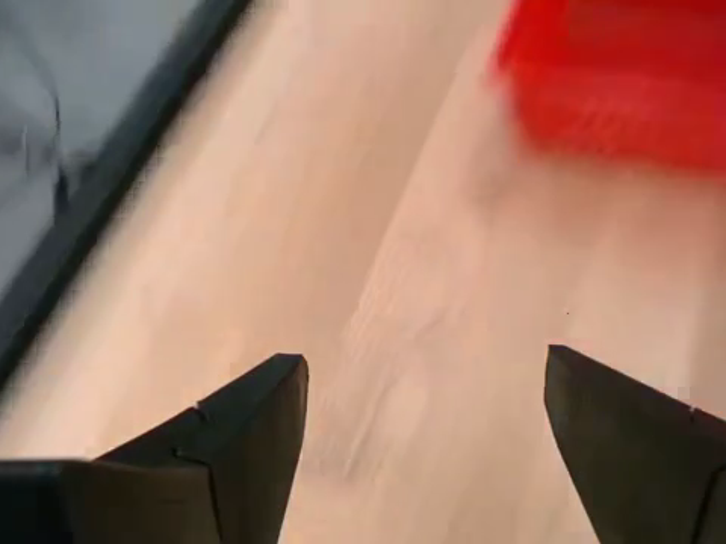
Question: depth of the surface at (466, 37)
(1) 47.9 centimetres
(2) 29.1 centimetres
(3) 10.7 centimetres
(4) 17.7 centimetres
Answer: (2)

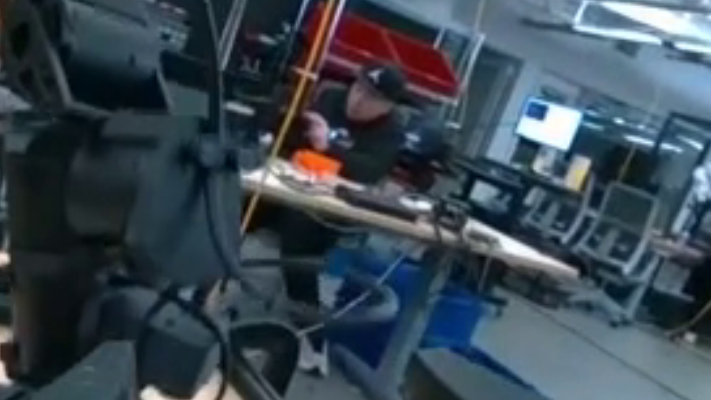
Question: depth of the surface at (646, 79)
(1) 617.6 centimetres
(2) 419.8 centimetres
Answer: (1)

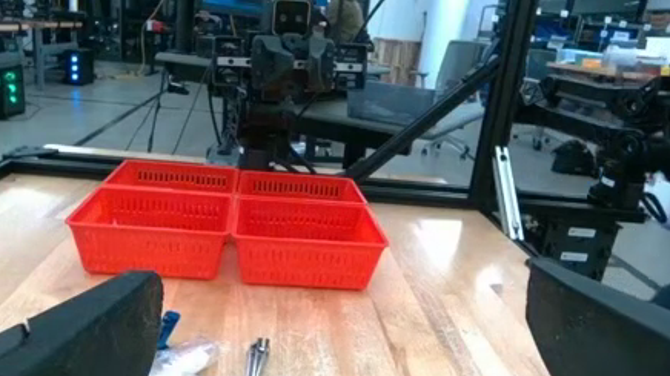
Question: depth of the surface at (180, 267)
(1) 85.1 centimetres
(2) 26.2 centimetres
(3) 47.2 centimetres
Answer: (3)

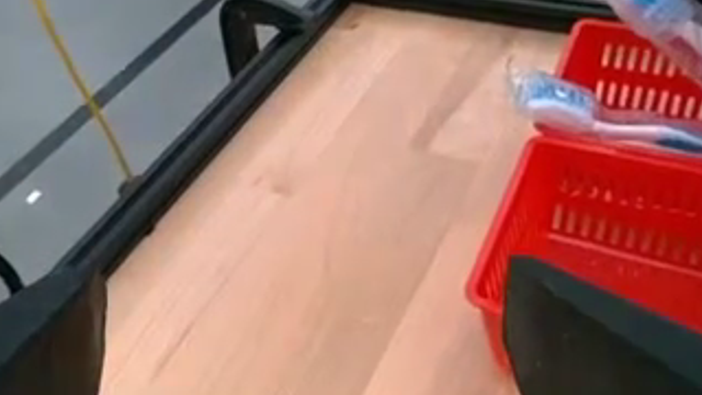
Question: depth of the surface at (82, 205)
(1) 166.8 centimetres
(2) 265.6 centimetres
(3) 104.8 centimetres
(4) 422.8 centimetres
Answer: (1)

